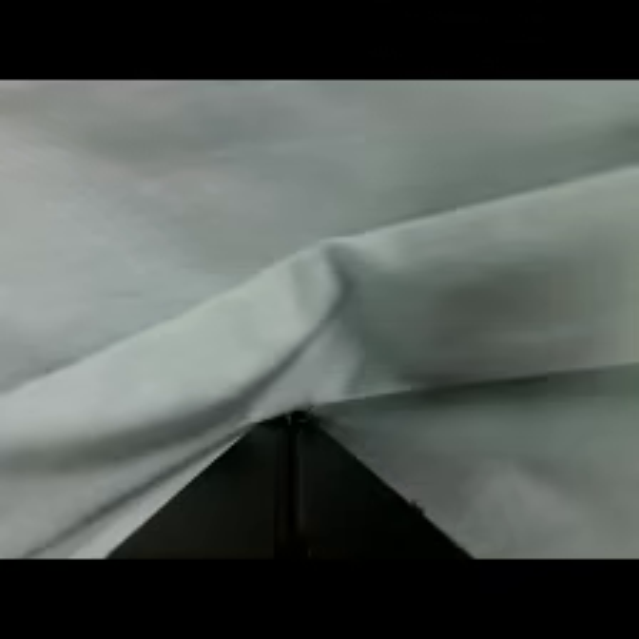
Q1. At what distance from the camera does the spot at (x=32, y=218) appear?
A1. 167 millimeters

Q2. Report the depth value at the spot at (x=61, y=241).
A2. 171 millimeters

Q3. Can you tell how far the spot at (x=126, y=161) is from the camera?
A3. 172 millimeters

Q4. The spot at (x=95, y=232) — depth?
A4. 174 millimeters

